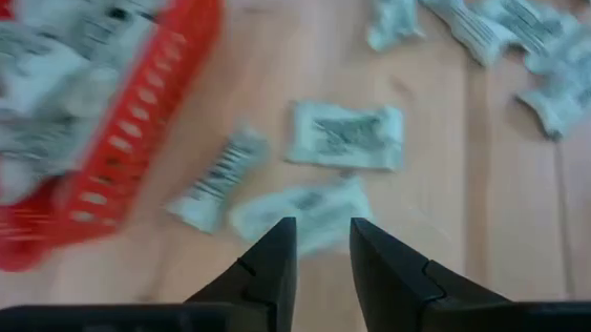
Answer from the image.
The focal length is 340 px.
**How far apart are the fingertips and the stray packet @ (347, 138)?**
I estimate 6.6 centimetres.

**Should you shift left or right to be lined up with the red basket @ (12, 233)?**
Left, judging by the image.

